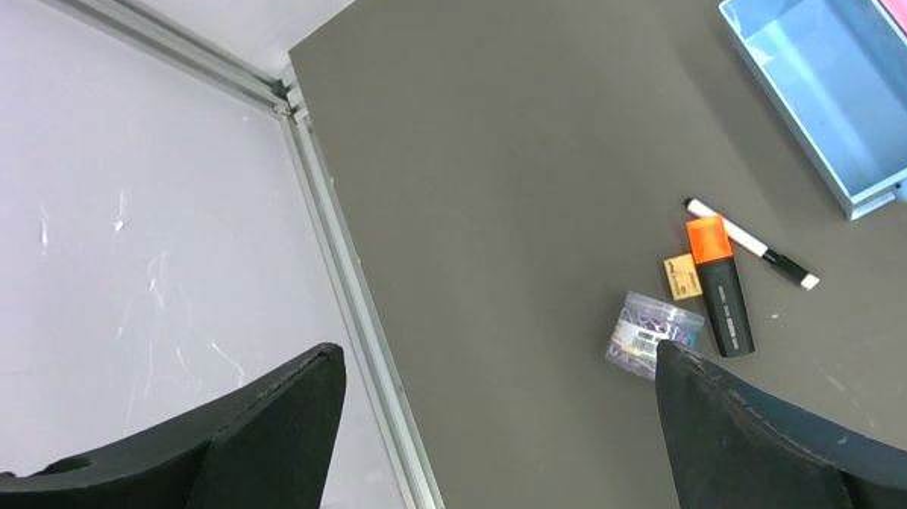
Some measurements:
Would turning the camera right reduce the error in centring the end light blue bin at pixel [871, 112]?
yes

To slide the end light blue bin at pixel [871, 112] away from the centre of the photo, which side of it should I push, right or left?
left

